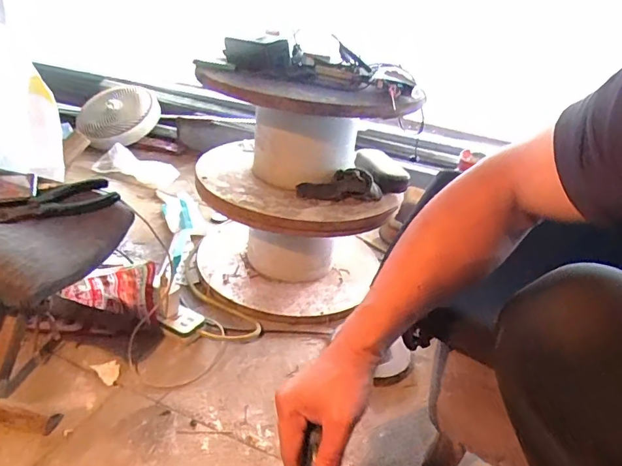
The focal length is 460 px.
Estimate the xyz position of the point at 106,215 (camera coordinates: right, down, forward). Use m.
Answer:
(-0.288, -0.024, 0.641)

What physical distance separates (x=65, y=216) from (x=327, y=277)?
0.527 meters

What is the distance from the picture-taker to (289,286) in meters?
0.926

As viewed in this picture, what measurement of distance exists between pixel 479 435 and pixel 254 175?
1.841 feet

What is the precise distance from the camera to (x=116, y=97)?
1.471 meters

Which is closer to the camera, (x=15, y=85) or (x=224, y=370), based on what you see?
(x=224, y=370)

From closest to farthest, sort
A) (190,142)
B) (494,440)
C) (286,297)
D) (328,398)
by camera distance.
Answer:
1. (328,398)
2. (494,440)
3. (286,297)
4. (190,142)

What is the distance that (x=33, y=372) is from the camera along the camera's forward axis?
69.3cm

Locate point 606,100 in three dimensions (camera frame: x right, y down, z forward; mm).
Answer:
(201, -90, 310)

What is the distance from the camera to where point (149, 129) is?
1.505m

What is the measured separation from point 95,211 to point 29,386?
0.914 ft

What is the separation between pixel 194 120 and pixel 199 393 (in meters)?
1.042

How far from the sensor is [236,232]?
42.51 inches

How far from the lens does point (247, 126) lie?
143.8 centimetres

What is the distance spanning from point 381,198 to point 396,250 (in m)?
0.404

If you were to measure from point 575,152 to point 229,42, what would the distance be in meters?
0.565

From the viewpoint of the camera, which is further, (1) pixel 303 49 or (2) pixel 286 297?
(2) pixel 286 297

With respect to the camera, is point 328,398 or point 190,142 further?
point 190,142

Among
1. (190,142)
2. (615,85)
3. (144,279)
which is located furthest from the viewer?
(190,142)

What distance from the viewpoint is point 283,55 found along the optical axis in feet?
2.507

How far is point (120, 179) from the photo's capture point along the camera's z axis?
4.295 ft

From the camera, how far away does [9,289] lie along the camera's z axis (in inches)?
19.28

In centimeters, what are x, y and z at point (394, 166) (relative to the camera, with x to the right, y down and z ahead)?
(21.6, -17.2, 118.0)
